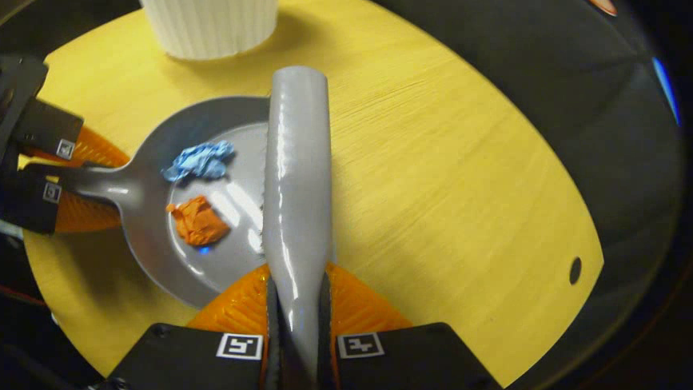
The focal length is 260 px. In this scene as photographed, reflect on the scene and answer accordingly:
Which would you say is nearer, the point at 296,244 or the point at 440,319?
the point at 296,244

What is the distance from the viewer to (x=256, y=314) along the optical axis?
0.09m

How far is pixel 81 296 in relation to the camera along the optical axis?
15.3 centimetres

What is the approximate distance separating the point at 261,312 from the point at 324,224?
5.3 centimetres

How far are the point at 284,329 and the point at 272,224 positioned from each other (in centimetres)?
5.6

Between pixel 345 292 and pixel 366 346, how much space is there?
0.04m

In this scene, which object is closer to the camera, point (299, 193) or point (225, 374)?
point (225, 374)

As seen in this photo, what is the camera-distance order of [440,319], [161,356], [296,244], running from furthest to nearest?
[440,319]
[296,244]
[161,356]

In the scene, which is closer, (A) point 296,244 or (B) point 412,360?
(B) point 412,360

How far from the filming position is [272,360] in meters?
0.07

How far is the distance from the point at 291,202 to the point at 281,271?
1.43 inches

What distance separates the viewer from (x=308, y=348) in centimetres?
9.7

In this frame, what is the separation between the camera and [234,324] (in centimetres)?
8.3

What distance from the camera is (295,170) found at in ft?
0.41

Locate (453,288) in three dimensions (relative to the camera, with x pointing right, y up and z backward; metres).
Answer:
(0.111, -0.104, -0.232)

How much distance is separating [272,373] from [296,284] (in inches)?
2.01

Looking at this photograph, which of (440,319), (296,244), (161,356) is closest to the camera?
(161,356)

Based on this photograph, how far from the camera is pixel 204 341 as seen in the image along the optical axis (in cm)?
6.3

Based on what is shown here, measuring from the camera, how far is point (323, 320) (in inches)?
3.74

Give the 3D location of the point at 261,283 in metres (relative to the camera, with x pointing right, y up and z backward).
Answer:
(-0.039, -0.049, -0.116)

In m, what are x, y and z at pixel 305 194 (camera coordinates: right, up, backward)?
(-0.019, 0.000, -0.123)

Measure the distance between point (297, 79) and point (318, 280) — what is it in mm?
124

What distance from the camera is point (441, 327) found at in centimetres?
7.9
